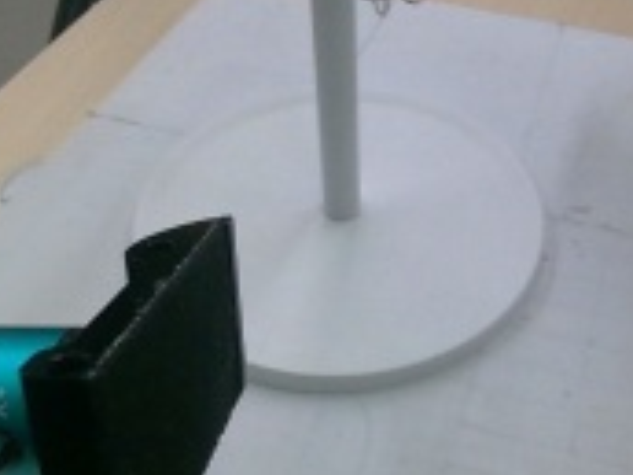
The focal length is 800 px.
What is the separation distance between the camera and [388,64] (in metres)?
0.521

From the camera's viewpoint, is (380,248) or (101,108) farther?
(101,108)

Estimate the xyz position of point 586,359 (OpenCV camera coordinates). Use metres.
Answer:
(0.124, 0.056, 0.353)

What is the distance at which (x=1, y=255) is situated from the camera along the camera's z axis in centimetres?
42.0

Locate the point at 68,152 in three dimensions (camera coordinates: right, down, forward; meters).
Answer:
(-0.137, -0.048, 0.474)

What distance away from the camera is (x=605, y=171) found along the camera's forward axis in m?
0.440

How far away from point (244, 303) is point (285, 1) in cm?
28.9

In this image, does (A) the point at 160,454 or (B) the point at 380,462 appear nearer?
(A) the point at 160,454

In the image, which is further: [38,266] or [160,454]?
[38,266]

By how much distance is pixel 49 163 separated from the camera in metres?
0.468

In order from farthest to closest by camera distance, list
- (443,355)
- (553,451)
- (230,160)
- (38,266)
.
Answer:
(230,160)
(38,266)
(443,355)
(553,451)

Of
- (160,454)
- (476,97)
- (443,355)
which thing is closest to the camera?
(160,454)

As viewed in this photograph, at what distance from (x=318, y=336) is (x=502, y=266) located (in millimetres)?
96

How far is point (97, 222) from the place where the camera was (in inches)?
17.07

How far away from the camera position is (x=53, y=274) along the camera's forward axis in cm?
41.0

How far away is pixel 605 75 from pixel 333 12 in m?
0.254

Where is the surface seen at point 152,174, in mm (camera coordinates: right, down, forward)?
(-85, -33, 442)

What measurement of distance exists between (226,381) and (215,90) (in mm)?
428

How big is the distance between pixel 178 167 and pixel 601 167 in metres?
0.237

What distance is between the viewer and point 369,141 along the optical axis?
1.485 feet

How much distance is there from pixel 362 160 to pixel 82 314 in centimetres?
16.2

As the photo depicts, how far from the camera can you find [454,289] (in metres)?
0.373

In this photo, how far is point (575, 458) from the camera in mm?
320
